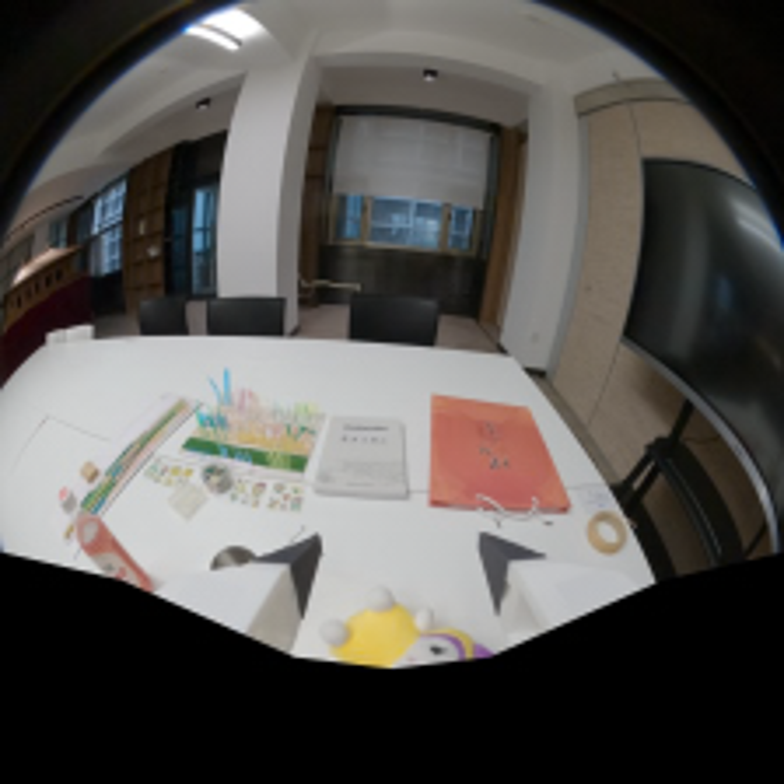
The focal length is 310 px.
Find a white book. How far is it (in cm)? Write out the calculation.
Position in the image: (365, 460)
Endpoints: (325, 454), (405, 460)
Apparent size = √((405 − 325)² + (460 − 454)²) = 80 px
Physical size ≈ 16.3 cm
Depth = focal length × physical size ÷ apparent size = 310 × 16.3 ÷ 80 = 63.2 cm
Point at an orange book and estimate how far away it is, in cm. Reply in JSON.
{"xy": [498, 453], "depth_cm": 64.9}
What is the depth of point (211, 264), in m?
4.390
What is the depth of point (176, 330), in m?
1.632
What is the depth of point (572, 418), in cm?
223.1
